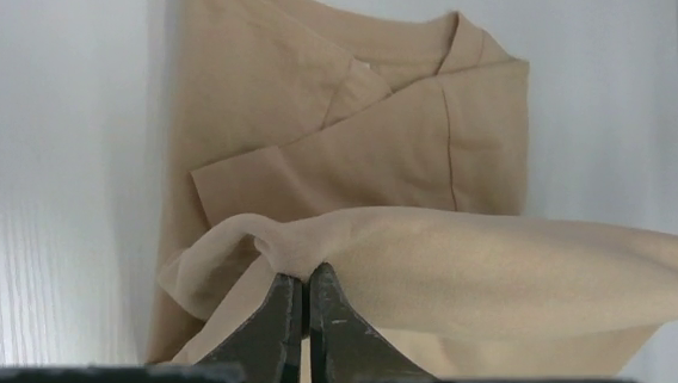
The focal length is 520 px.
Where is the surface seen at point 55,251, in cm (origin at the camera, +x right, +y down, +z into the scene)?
(-14.9, 3.1, 26.3)

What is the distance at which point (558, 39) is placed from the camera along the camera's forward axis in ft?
1.364

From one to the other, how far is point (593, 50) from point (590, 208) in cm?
12.8

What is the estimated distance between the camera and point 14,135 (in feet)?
0.843

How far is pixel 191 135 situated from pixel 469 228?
0.179 metres

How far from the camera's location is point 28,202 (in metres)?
0.258

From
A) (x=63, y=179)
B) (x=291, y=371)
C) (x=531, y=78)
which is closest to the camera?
(x=291, y=371)

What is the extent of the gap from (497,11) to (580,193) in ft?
0.519

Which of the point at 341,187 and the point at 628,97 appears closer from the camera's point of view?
the point at 341,187

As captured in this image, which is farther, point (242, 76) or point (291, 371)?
point (242, 76)

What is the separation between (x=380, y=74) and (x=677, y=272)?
20.4 cm

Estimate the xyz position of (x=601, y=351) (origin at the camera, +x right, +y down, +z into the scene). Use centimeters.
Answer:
(13.1, 8.1, 26.1)

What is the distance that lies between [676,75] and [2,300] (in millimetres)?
544

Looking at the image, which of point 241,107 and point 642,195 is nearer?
point 241,107

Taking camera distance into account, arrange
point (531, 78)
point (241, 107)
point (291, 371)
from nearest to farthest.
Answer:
point (291, 371), point (241, 107), point (531, 78)

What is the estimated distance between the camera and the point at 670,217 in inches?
18.39

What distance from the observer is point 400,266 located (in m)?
0.167

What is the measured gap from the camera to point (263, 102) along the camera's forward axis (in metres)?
0.311

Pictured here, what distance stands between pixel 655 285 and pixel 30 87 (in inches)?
12.03

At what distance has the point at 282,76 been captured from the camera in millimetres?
318

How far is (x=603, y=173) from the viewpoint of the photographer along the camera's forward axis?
433 millimetres

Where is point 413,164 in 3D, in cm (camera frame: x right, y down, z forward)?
(5.0, -1.8, 35.4)

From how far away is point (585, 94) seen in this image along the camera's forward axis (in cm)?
42.7
